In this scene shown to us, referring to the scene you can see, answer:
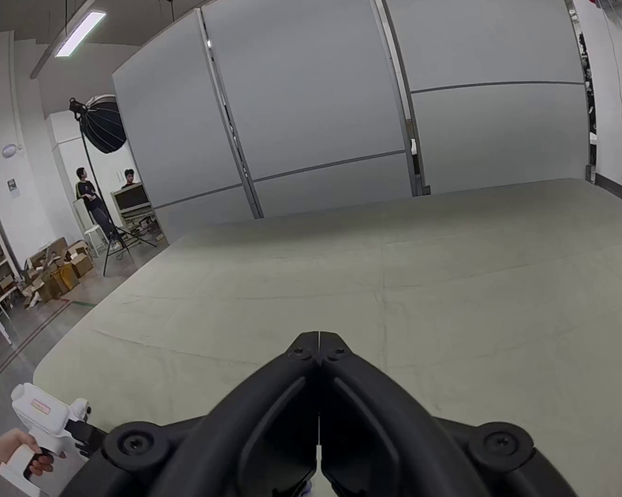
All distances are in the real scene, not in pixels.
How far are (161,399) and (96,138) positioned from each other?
3.627 metres

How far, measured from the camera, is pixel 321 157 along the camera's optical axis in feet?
4.683

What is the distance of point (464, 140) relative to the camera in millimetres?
1169

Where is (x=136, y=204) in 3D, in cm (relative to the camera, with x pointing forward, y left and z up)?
(350.9, 270.8, 62.3)

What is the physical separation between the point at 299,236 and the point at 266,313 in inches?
15.98

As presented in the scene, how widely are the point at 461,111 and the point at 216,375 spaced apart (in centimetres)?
149.7

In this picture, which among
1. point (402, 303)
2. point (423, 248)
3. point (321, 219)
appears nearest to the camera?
point (402, 303)

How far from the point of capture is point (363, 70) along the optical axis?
1137 millimetres

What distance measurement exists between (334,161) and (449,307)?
3.721ft

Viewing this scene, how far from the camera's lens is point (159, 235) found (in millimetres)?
3529

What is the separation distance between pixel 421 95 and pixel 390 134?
0.878 ft

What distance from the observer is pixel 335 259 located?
2.464 feet

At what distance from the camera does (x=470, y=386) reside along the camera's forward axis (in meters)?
0.320

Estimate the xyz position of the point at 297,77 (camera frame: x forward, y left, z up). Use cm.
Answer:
(122.9, 7.8, 91.8)

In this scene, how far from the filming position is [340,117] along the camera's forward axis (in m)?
1.291

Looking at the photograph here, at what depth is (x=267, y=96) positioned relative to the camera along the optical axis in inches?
51.76

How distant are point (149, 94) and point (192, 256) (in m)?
1.354

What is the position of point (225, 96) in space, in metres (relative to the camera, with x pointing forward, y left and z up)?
(1.364, 0.521, 0.906)

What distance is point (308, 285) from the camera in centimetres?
67.2

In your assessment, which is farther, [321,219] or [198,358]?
[321,219]

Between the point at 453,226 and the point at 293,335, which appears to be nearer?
the point at 293,335

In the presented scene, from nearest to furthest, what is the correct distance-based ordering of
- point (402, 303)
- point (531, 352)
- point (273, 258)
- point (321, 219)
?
point (531, 352), point (402, 303), point (273, 258), point (321, 219)

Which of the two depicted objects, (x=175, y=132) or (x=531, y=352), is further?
(x=175, y=132)
